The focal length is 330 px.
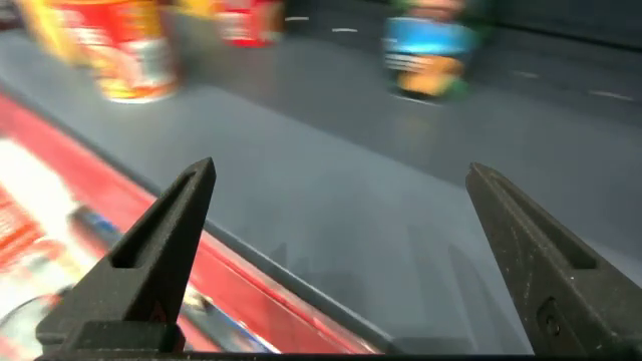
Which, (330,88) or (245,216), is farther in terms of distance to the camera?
(330,88)

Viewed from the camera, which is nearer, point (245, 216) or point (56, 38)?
point (245, 216)

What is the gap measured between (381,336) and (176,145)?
0.217 m

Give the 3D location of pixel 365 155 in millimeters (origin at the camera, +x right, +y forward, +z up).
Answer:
(38, 276, 18)

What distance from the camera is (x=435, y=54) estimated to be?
30.1 cm

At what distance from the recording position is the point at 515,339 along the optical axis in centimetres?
17.4

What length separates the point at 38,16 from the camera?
35.6 centimetres

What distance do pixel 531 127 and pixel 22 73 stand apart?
534 millimetres

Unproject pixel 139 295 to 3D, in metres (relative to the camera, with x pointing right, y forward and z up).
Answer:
(-0.038, 0.070, -0.025)

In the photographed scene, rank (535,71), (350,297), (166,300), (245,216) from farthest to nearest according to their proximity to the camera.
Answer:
(535,71), (245,216), (350,297), (166,300)

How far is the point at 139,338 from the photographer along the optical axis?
5.9 centimetres

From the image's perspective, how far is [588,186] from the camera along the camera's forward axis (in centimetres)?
25.9

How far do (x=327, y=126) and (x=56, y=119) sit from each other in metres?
0.250

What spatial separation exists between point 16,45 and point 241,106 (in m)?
0.333

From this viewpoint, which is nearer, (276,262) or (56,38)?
(276,262)

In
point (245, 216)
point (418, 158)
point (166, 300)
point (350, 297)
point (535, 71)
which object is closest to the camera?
point (166, 300)

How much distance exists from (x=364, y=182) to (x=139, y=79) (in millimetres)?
236

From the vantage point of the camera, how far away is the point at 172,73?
1.110ft

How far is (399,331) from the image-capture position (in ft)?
0.585

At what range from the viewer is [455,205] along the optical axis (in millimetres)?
240

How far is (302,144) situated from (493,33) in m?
0.238

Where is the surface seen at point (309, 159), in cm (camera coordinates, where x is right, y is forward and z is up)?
(-0.8, 27.1, 1.5)

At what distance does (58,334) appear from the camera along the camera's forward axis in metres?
0.061
